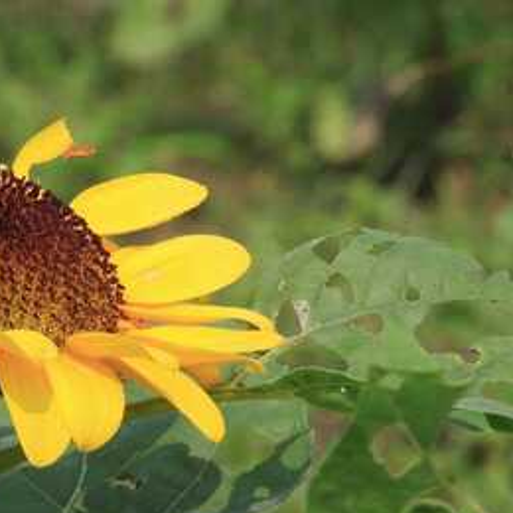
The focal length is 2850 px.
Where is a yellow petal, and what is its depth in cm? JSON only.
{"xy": [210, 338], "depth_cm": 65.6}
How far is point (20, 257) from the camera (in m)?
0.676
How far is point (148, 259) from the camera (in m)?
0.701
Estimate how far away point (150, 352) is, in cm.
63.8
